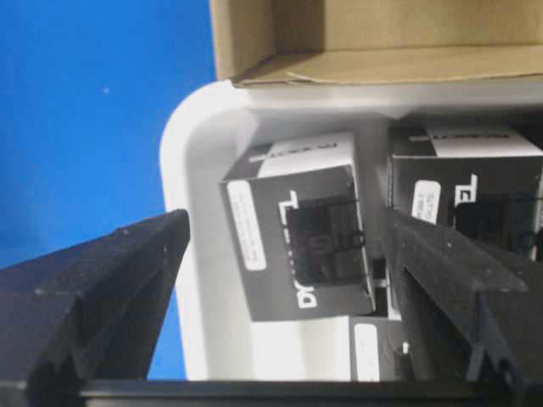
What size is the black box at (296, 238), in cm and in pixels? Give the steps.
Physical size ≈ 7.2 cm
Opposite edges: (284, 141), (306, 317)
Size in pixels = √((306 - 284)² + (317 - 141)²) = 177 px
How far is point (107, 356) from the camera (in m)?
0.118
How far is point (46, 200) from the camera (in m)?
0.273
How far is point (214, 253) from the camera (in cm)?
24.3
